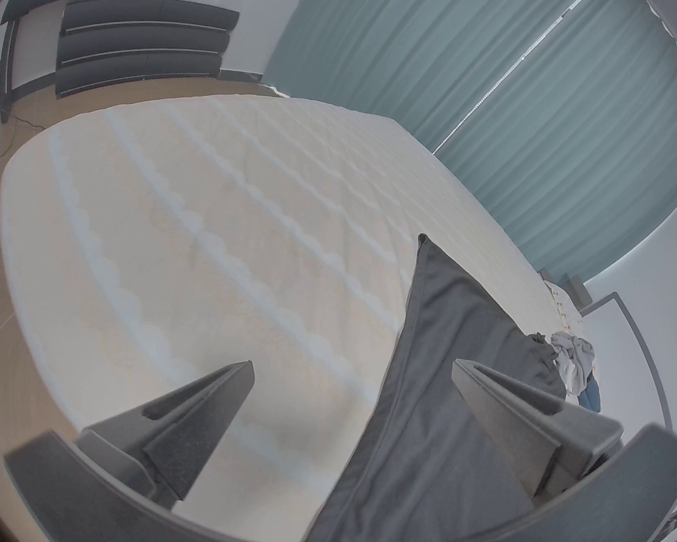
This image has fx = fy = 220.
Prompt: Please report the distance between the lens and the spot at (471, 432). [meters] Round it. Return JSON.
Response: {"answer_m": 0.18}

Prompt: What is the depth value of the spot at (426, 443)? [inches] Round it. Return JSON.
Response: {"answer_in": 6}

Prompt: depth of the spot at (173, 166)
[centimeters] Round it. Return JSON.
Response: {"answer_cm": 17}

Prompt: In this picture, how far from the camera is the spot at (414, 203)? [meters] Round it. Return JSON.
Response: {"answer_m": 0.44}

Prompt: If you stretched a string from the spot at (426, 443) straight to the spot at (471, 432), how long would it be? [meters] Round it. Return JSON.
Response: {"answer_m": 0.08}

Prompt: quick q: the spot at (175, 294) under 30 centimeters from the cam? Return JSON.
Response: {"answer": true}

